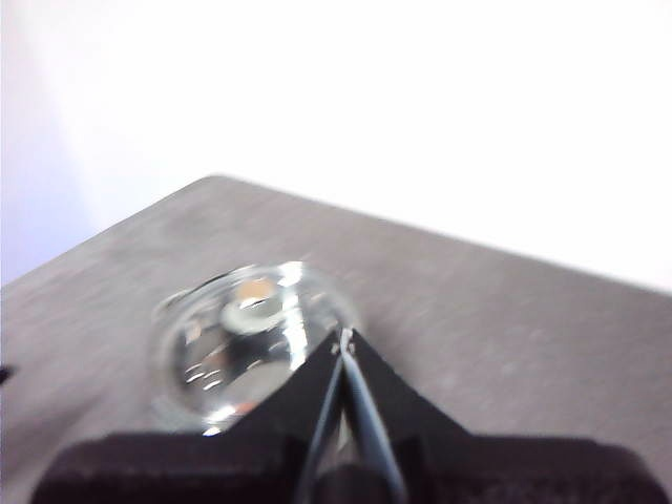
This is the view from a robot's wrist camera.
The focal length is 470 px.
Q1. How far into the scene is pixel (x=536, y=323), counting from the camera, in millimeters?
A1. 714 millimeters.

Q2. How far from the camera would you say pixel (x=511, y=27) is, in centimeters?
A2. 68.0 centimeters.

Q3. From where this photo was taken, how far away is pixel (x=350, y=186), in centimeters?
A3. 98.7 centimeters.

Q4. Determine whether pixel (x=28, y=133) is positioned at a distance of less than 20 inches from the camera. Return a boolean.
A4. False

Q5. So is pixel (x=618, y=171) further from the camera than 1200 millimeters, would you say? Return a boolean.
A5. False

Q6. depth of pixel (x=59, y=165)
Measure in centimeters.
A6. 114.6 centimeters.

